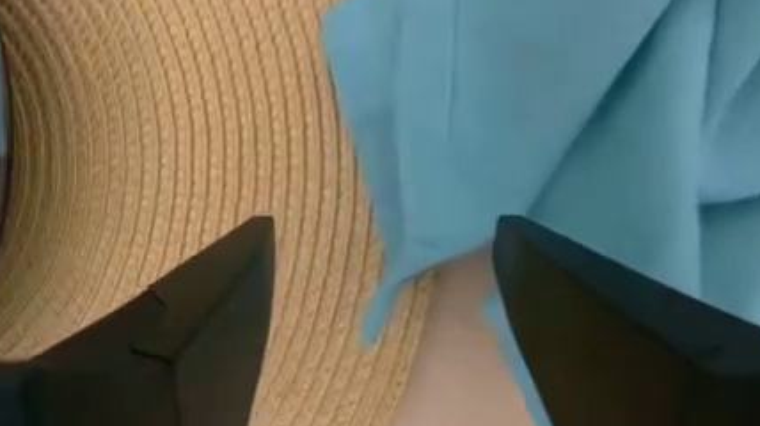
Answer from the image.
Report the horizontal and vertical correction that brings the gripper in line with the cloth seen at <613, 63>. (in centimeters)

Correction is 6.8 cm right and 2.0 cm up.

How far forward must the end effector still travel before its fingertips draw even with the cloth seen at <613, 63>, in centimeters?

Still 5.9 cm.

